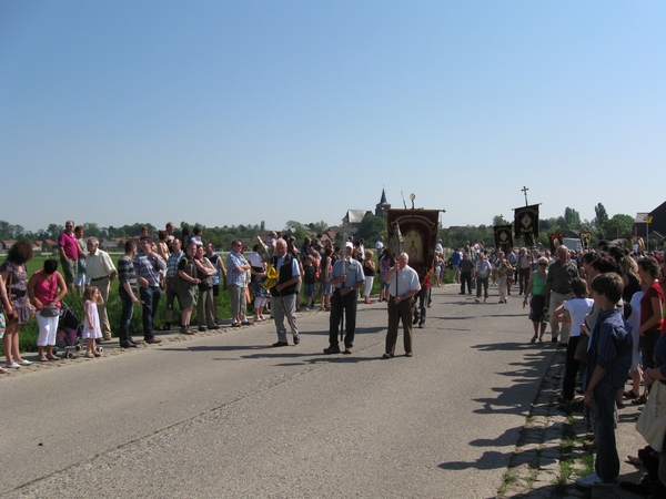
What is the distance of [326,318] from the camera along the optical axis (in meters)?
16.9

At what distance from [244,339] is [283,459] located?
7.30 meters

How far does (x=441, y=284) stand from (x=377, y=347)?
67.9 ft

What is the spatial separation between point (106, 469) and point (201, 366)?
4533mm

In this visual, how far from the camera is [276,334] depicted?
13398mm

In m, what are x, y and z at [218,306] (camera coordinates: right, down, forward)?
(-3.17, 1.57, 17.47)

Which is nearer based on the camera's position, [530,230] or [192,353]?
[192,353]

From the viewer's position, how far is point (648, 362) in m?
7.46

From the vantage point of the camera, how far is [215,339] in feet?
42.2

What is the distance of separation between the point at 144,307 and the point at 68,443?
6280mm

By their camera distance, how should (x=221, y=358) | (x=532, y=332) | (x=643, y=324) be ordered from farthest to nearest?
(x=532, y=332), (x=221, y=358), (x=643, y=324)

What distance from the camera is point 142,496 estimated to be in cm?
481

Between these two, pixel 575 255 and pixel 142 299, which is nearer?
pixel 142 299

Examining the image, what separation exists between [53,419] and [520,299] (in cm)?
1969

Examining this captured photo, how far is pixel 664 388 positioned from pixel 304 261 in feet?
49.3

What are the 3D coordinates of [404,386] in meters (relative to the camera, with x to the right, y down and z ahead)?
(0.98, 1.88, 8.71)

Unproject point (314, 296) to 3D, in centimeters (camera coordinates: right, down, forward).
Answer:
(-59, 151, 2027)

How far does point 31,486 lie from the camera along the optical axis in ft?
16.5

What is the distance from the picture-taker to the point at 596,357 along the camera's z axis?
201 inches

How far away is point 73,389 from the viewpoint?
8.34 m

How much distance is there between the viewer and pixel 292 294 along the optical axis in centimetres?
1236

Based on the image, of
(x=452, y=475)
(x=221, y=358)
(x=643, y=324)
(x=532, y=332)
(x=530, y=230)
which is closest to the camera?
(x=452, y=475)
